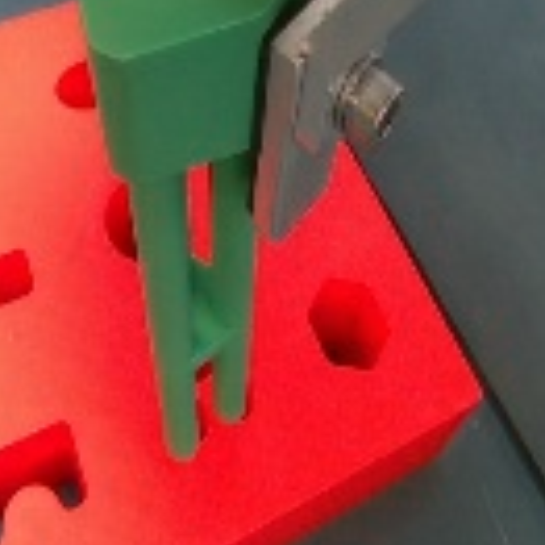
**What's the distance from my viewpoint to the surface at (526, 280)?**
13.2 inches

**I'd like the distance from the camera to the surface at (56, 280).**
10.5 inches

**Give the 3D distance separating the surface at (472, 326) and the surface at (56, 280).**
8.2 inches

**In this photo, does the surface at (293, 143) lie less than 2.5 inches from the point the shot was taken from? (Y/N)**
N

